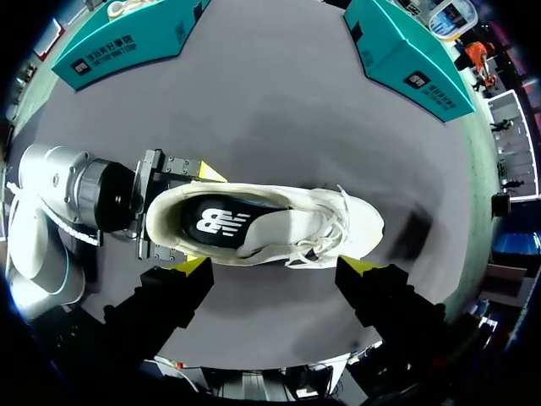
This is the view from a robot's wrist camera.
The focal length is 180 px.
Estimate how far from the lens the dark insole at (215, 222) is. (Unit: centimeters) 20 centimeters, roughly.
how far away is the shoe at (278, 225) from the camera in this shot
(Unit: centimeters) Around 17 centimeters.
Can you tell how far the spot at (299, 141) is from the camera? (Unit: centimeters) Depth: 26 centimeters.
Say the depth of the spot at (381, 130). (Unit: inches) 11 inches or so.
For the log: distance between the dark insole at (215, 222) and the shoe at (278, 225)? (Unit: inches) About 3 inches apart.
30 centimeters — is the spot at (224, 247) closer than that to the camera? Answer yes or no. yes
